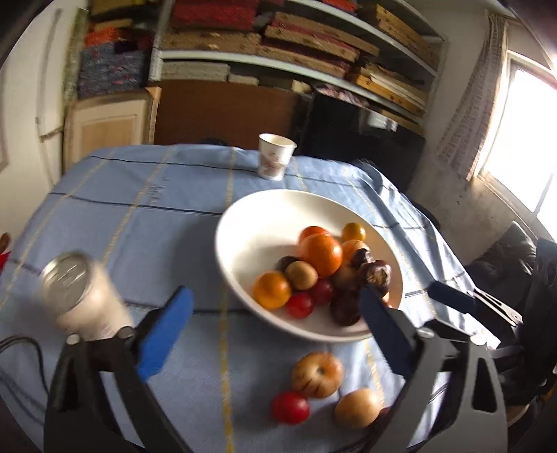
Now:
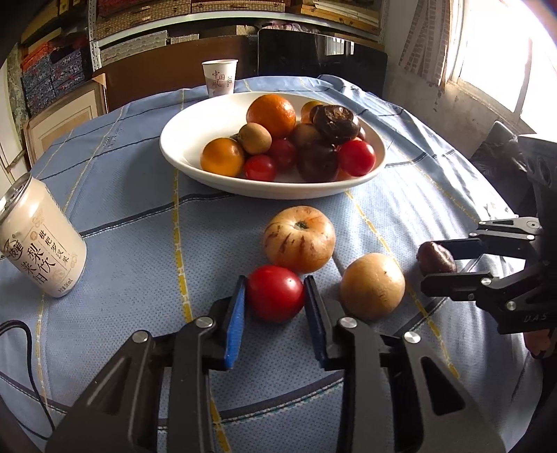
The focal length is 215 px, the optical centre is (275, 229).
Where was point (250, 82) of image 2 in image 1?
[299, 163]
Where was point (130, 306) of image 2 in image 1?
[176, 391]
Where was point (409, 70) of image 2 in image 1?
[443, 159]
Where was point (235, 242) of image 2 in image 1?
[268, 362]
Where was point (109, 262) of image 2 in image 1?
hidden
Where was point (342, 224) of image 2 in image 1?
[349, 358]
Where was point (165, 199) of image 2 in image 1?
[212, 303]
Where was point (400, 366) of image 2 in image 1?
out of view
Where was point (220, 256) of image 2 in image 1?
[256, 372]
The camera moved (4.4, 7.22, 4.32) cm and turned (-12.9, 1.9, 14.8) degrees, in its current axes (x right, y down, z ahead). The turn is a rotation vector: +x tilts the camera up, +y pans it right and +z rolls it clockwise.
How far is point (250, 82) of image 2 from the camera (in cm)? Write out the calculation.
In image 1: (299, 163)
Lens distortion: too large to triangulate
Depth by eye ~ 43.5 cm
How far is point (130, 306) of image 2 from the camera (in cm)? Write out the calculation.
In image 1: (176, 391)
Lens distortion: too large to triangulate
Depth by eye ~ 11.5 cm
